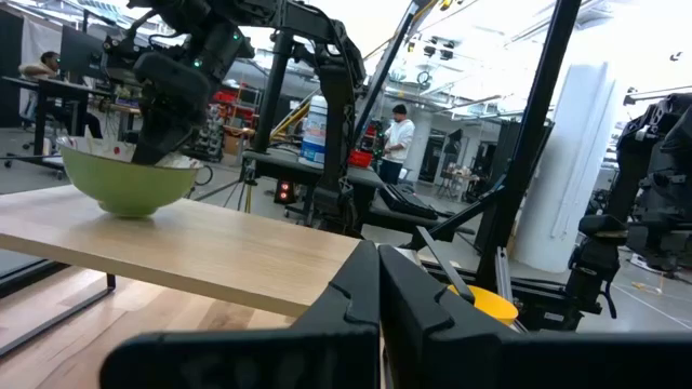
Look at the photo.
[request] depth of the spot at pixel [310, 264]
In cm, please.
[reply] about 34.2 cm
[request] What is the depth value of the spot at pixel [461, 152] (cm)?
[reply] about 392.7 cm
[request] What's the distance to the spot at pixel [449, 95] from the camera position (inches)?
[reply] about 156.0 in
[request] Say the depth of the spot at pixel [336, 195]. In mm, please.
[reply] about 739 mm
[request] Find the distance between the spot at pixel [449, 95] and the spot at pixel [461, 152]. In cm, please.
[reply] about 66.7 cm
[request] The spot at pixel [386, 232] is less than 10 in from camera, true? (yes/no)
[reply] no
